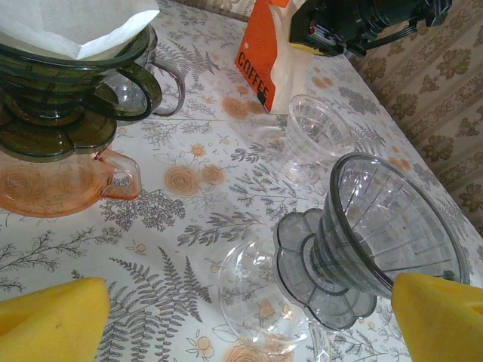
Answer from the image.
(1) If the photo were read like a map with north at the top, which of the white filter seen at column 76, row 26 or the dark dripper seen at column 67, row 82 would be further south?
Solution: the dark dripper
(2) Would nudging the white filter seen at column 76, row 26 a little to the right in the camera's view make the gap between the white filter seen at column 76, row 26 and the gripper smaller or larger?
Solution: smaller
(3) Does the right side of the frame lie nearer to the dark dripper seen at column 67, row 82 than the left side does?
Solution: no
